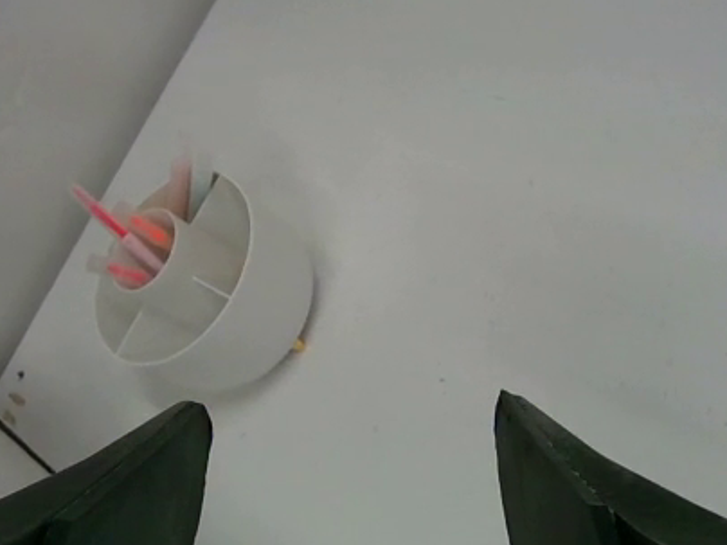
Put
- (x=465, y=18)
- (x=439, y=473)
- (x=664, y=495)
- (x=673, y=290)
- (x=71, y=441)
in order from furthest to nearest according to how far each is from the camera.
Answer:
1. (x=71, y=441)
2. (x=465, y=18)
3. (x=439, y=473)
4. (x=673, y=290)
5. (x=664, y=495)

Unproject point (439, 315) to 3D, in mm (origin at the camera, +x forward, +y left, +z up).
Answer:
(477, -51, -29)

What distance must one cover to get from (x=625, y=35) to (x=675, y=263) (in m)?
0.178

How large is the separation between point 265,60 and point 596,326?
427 mm

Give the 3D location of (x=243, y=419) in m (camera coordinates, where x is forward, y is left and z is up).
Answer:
(0.529, 0.090, -0.111)

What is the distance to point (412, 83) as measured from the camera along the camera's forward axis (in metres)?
0.579

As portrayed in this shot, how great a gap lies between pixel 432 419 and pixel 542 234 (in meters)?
0.139

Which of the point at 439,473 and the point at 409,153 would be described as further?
the point at 409,153

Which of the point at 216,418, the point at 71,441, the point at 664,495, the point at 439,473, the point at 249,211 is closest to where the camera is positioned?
the point at 664,495

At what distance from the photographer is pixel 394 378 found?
1.558ft

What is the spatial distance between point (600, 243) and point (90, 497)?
1.297 ft

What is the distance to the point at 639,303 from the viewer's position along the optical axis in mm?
411

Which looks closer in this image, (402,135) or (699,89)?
(699,89)

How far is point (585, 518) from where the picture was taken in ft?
0.272

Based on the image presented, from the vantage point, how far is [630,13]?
0.498 m

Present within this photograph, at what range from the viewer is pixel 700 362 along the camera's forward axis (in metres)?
0.380

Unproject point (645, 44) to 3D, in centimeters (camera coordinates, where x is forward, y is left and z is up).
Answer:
(48.1, -18.9, 15.3)

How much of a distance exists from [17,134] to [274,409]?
1.292 ft

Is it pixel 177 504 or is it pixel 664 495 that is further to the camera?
pixel 177 504

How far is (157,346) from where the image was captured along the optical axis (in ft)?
1.633

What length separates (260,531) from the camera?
0.482 metres

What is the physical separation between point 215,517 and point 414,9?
0.439m

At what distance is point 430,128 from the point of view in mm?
549
